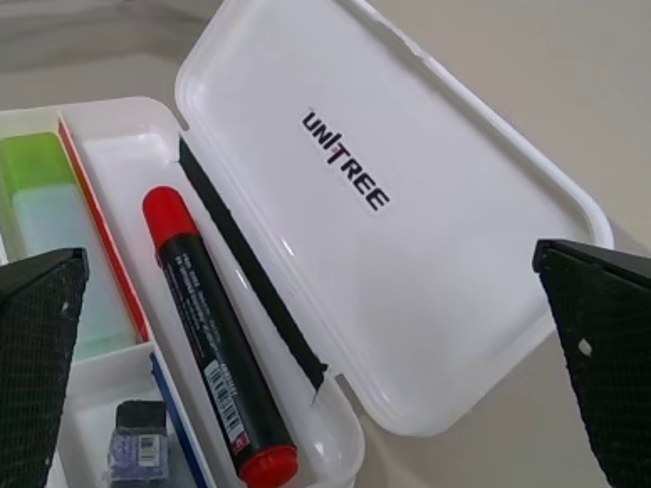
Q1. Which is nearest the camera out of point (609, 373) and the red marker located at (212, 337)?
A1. Pretty sure it's point (609, 373).

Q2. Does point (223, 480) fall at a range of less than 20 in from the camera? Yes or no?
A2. Yes.

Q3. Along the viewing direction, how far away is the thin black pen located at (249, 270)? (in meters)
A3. Looks like 0.245 m.

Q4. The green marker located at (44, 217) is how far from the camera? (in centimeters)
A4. I'd estimate 24.2 cm.

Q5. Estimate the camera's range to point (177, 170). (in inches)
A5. Close to 11.5 in.

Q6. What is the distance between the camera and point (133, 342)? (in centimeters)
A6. It's roughly 21.5 cm from the lens.

